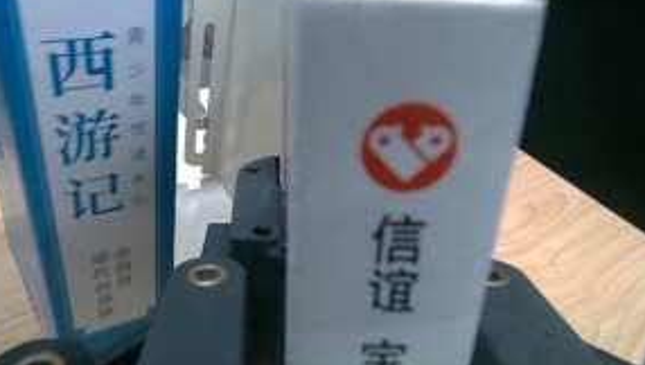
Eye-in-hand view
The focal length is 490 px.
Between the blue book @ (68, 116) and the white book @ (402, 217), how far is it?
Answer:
~5.7 centimeters
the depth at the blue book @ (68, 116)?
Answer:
~7.6 centimeters
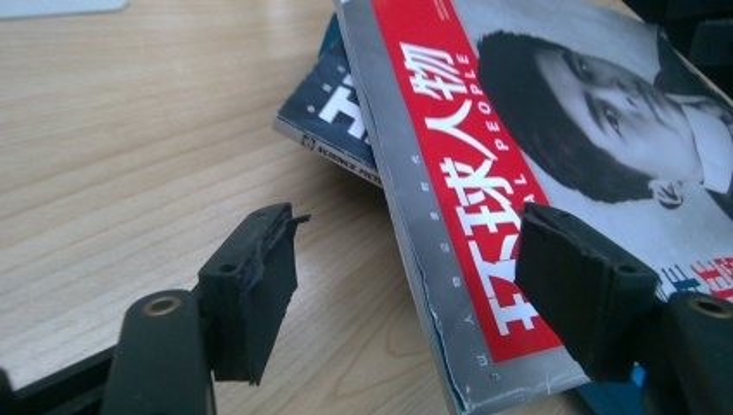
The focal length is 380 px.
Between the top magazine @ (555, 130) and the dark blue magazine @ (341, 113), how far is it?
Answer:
~10.1 centimeters
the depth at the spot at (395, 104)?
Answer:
~14.3 centimeters
